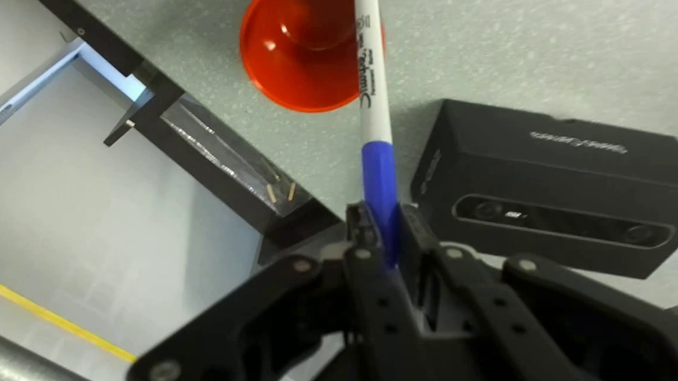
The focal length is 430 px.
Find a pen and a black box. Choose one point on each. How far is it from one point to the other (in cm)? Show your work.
Pen: pixel (379, 172), depth ≈ 16.8 cm
Black box: pixel (537, 184), depth ≈ 32.1 cm
Gap across the image ≈ 14.4 cm
Depth gap = 32.1 - 16.8 = 15.3 cm
Distance = √(gap across the image² + depth gap²) = √(14.4² + 15.3²) = 21.0 cm
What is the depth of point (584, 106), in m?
0.36
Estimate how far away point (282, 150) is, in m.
0.42
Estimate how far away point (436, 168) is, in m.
0.36
